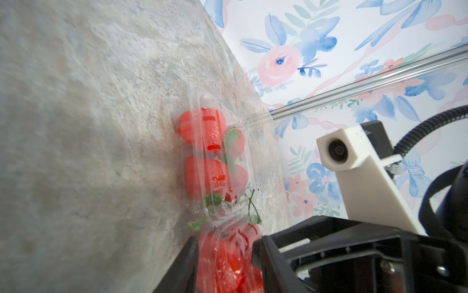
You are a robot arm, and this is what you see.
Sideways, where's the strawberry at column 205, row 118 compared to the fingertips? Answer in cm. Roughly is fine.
Left by 2 cm
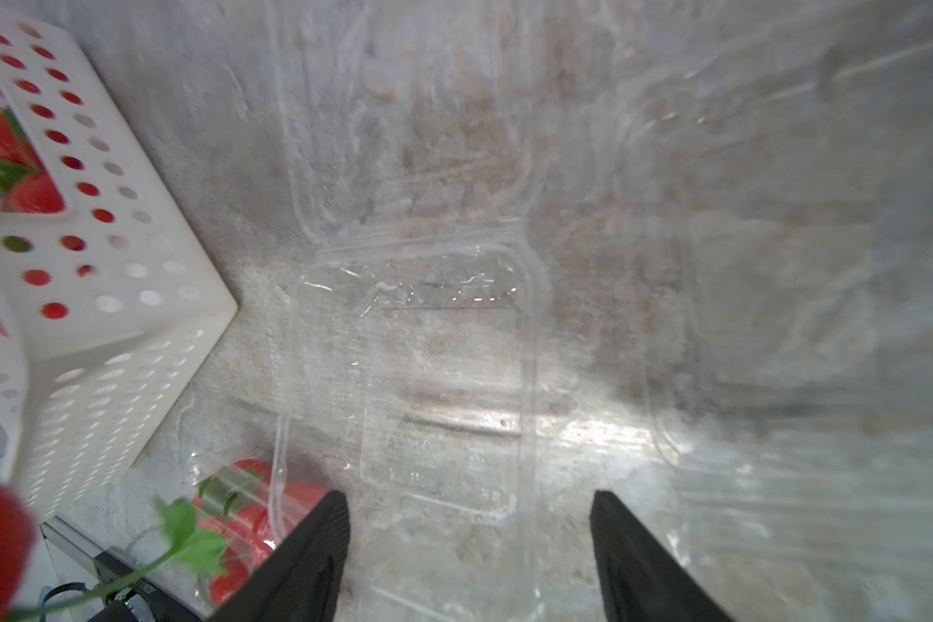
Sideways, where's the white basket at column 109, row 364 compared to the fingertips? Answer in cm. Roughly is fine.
Left by 17 cm
